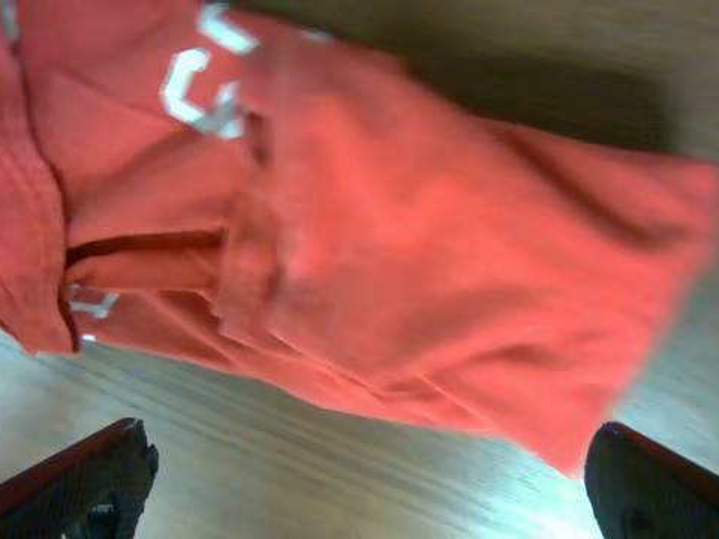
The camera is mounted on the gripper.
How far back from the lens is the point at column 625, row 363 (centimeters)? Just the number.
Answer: 15.6
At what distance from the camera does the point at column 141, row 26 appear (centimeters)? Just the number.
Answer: 20.1
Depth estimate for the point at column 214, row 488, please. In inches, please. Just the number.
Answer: 11.3
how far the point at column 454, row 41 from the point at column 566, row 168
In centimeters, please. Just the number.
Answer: 7.5
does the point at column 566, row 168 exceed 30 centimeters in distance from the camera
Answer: no
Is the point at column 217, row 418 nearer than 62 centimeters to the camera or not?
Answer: yes
